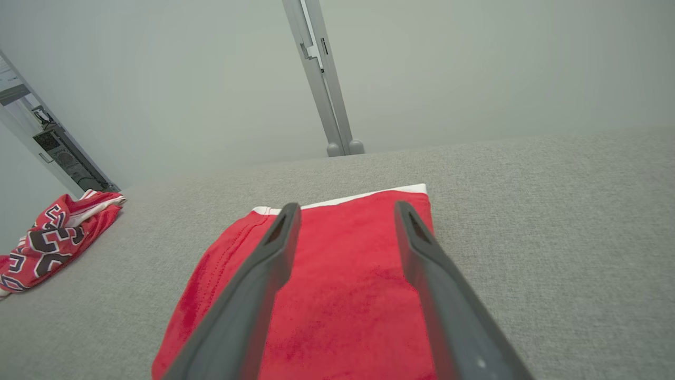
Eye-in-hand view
pixel x=70, y=351 depth estimate: 23.2 cm
line length pixel x=70, y=351 to pixel x=228, y=196: 22.7 cm
viewer distance to pixel x=591, y=14: 45.1 cm
depth to pixel x=51, y=302: 29.5 cm
measured depth of pixel x=427, y=45: 54.5 cm
farther target (pixel x=228, y=196, pixel x=509, y=118): Pixel x=509, y=118
